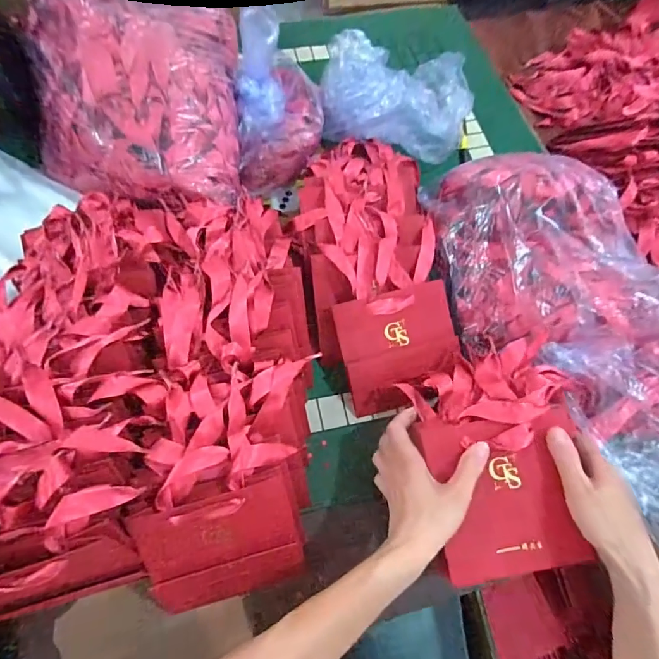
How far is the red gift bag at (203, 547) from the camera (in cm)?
40.2
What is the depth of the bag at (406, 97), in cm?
64.4
